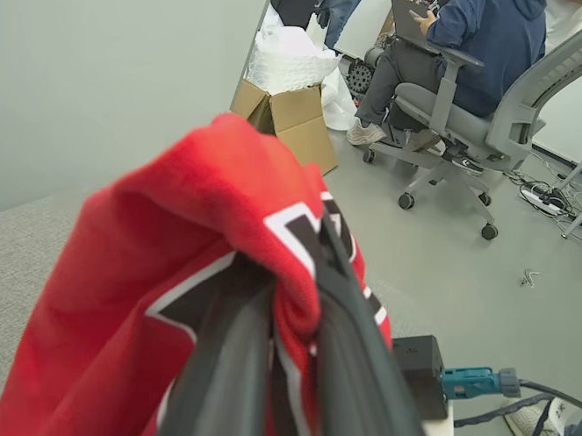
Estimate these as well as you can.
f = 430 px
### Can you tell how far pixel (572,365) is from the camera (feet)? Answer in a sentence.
Measured from the camera, pixel (572,365) is 4.1 feet away.

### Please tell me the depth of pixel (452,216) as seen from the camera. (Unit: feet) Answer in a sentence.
From the lens, pixel (452,216) is about 5.8 feet away.

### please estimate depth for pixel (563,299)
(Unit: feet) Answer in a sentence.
The camera is separated from pixel (563,299) by 5.1 feet.

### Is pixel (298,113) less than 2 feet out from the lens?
Nope.

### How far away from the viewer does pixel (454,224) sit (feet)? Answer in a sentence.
The camera is separated from pixel (454,224) by 5.6 feet.

